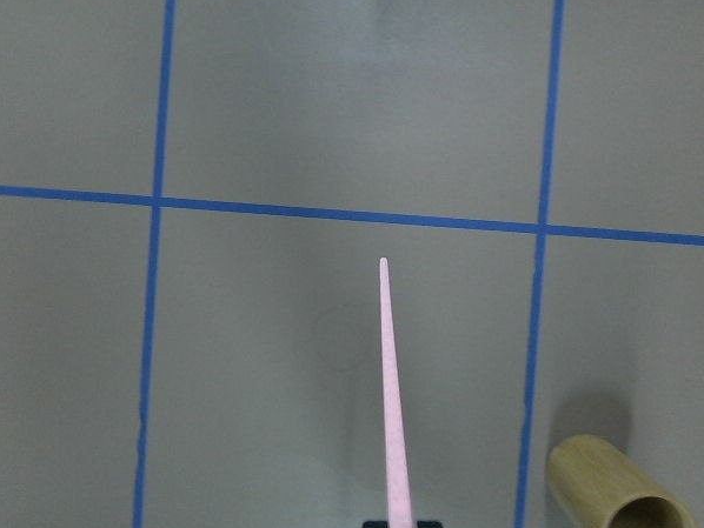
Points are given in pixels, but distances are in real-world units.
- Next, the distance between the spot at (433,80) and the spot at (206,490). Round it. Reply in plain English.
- The real-world distance between the spot at (433,80) and the spot at (206,490) is approximately 49 cm.
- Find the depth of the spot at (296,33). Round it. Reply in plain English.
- The distance between the camera and the spot at (296,33) comes out to 56 cm.
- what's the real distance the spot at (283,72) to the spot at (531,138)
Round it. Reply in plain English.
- The spot at (531,138) lies at a distance from the spot at (283,72) of about 26 cm.
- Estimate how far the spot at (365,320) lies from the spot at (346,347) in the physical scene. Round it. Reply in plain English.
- Measured point to point, the spot at (346,347) and the spot at (365,320) are 3 cm apart.
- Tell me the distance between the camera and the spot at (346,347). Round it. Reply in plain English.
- The spot at (346,347) has a depth from the camera of 57 cm.
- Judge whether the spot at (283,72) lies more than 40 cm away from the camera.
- Yes.
